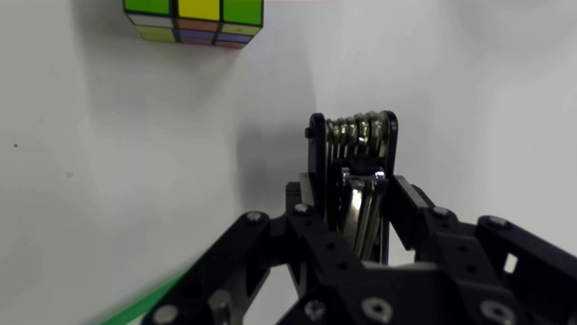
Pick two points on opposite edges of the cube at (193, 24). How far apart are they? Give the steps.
Actual span ≈ 5.5 cm
Endpoints: (133, 24), (263, 24)
Span in the image = 263 − 133 = 130 px
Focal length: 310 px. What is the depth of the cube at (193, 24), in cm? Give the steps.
Depth = focal length × actual span / span in the image = 310 × 5.5 / 130 = 13.1 cm
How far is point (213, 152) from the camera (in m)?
0.185
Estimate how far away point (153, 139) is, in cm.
17.4
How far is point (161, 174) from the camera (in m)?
0.179
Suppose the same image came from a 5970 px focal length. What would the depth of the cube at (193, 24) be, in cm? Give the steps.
Depth = focal length × actual span / span in the image = 5970 × 5.5 / 130 = 252.6 cm
